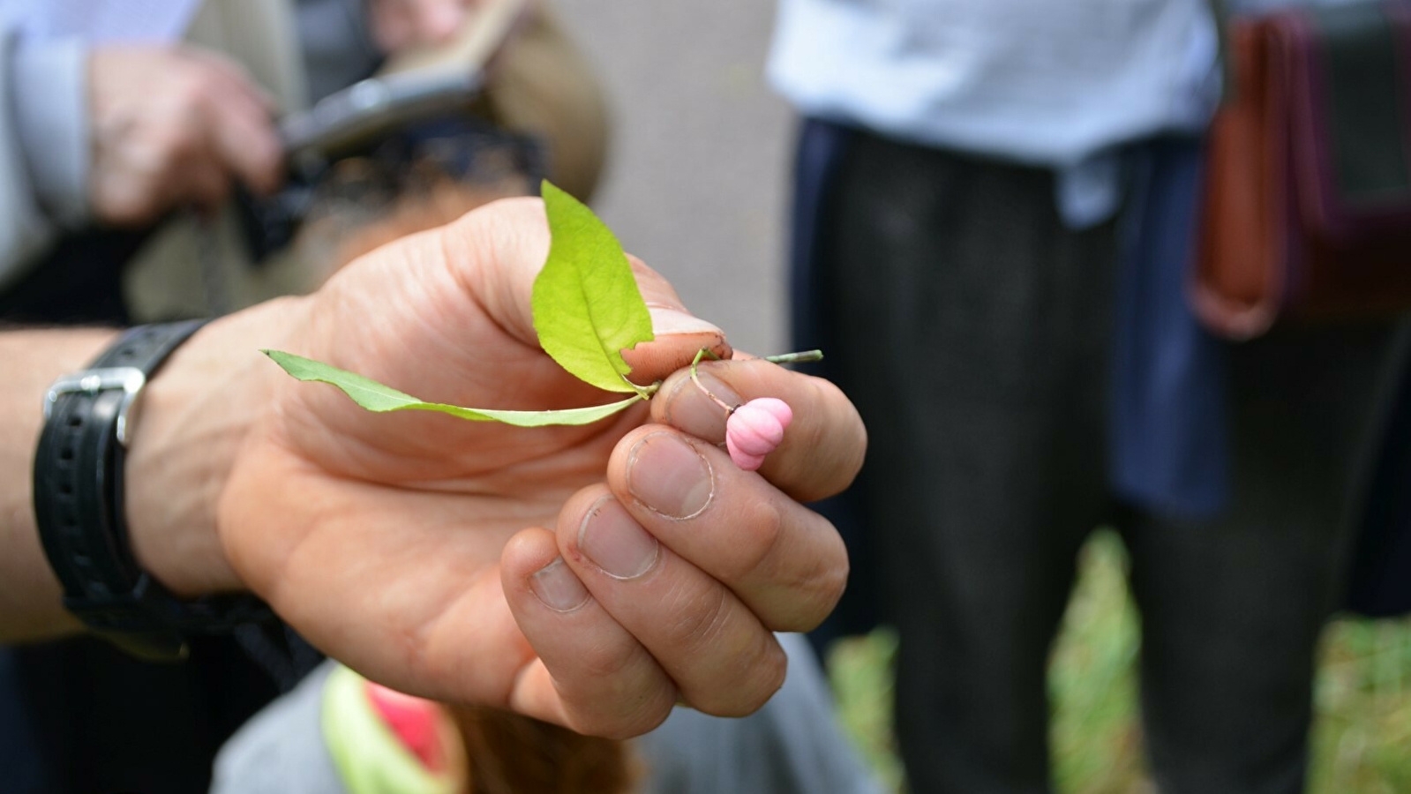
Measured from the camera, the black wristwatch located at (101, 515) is 16.0 inches away.
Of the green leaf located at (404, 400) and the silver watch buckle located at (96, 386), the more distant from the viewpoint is the silver watch buckle.
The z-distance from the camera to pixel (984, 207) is 22.2 inches.
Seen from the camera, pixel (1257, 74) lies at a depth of 20.3 inches.
